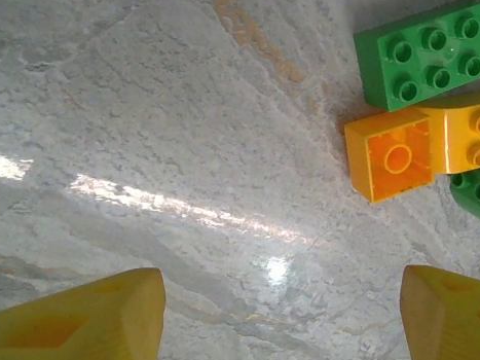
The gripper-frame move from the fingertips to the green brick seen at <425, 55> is 6 cm right, 3 cm up and 9 cm forward.
